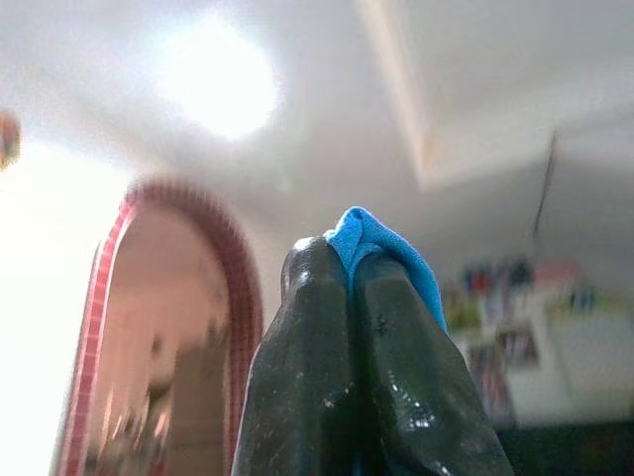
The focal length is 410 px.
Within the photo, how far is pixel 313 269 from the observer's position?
0.08 metres

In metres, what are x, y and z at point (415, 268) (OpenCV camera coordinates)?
(0.021, 0.007, 0.089)

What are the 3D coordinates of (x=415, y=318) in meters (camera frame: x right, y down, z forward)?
(0.015, 0.013, 0.064)

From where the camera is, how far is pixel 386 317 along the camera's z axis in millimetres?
64

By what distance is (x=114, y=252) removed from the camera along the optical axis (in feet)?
3.09

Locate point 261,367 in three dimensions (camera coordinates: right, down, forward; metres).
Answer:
(-0.009, 0.020, 0.063)

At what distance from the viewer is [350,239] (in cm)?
8.7

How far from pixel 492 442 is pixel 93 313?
991 mm

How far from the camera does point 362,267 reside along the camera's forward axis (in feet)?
0.27

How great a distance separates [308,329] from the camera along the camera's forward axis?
0.06 metres

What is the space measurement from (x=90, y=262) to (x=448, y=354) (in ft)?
3.34

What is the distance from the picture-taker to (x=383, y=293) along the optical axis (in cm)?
7.0

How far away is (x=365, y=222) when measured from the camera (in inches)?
3.55

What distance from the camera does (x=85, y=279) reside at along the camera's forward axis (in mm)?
901
